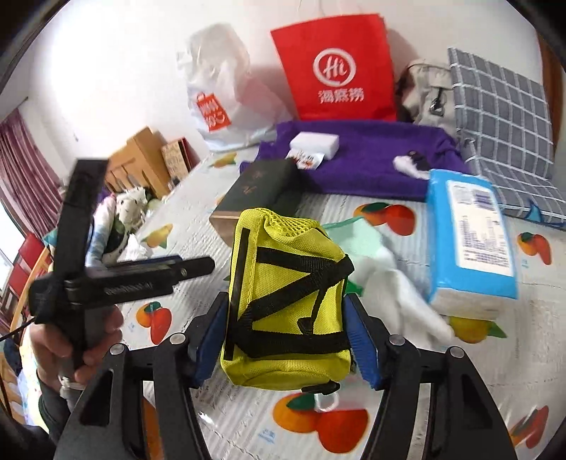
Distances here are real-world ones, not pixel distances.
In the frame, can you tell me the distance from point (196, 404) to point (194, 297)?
13.5 cm

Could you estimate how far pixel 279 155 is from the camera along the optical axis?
1.225 feet

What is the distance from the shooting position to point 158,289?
0.125 metres

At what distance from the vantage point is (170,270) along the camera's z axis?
5.15 inches

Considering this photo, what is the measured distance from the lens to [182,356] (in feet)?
0.209

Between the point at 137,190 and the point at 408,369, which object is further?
the point at 137,190

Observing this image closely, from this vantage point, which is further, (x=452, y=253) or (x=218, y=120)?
(x=218, y=120)

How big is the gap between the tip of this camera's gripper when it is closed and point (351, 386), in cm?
10.2

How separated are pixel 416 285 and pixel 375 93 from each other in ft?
1.221

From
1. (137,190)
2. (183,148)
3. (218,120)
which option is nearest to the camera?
(218,120)

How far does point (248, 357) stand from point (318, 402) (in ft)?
0.312

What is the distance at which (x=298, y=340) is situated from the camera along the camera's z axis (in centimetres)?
10.0

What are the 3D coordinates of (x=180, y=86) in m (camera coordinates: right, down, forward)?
(-0.385, -0.553, 0.566)

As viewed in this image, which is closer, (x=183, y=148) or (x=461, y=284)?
(x=461, y=284)

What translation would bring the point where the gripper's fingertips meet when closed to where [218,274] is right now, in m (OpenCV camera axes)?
(-0.090, 0.006, 0.138)

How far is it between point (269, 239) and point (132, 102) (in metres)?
1.106

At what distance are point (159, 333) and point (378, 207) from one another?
1.092 ft

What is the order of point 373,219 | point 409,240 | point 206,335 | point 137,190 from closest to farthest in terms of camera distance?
point 206,335 < point 409,240 < point 373,219 < point 137,190

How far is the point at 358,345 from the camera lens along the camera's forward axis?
82 millimetres

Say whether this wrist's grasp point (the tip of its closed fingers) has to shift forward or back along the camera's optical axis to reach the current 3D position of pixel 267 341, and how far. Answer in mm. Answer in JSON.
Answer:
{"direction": "back", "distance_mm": 32}

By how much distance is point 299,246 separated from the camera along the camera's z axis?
0.121 meters

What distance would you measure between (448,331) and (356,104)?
0.430 m

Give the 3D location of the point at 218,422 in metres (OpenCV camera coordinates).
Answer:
(-0.067, 0.175, 0.147)

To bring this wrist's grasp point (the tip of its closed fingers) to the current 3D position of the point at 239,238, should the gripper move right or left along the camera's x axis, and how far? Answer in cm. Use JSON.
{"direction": "left", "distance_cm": 2.9}

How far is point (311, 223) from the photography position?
0.429 feet

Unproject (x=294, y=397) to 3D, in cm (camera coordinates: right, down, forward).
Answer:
(0.5, 13.8, 15.5)

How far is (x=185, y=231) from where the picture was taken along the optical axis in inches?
13.82
